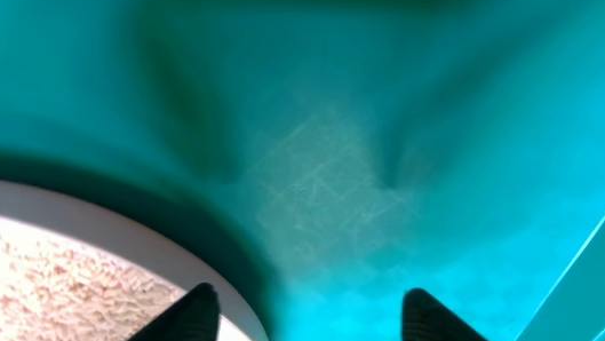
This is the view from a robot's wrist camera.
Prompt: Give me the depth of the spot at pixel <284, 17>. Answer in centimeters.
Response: 8.3cm

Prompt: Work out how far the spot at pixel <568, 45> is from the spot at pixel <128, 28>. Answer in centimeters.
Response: 10.1cm

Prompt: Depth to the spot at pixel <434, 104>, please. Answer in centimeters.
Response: 9.4cm

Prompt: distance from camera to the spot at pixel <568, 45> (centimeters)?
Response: 8.3cm

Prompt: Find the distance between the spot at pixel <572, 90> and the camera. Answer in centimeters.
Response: 8.9cm

